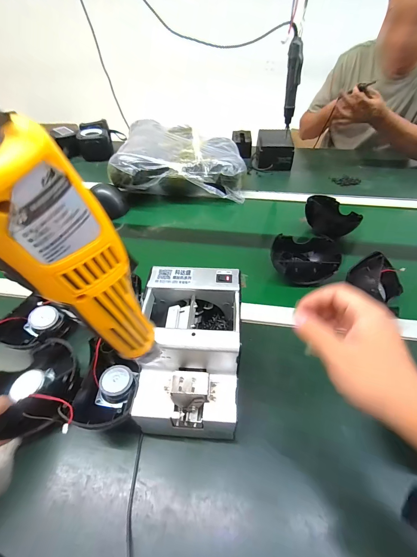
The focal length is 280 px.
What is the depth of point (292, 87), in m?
0.783
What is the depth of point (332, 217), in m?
0.636
